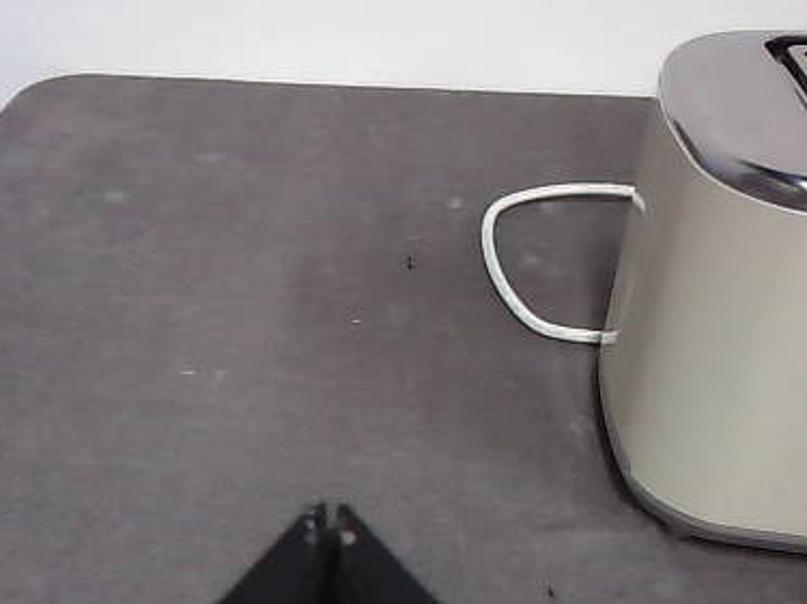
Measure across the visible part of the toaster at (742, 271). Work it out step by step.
True span ≈ 21.6 cm
Edges: (742, 33), (742, 542)
Apparent span = 542 - 33 = 509 px
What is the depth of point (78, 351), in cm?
54.5
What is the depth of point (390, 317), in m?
0.57
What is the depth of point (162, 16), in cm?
82.8
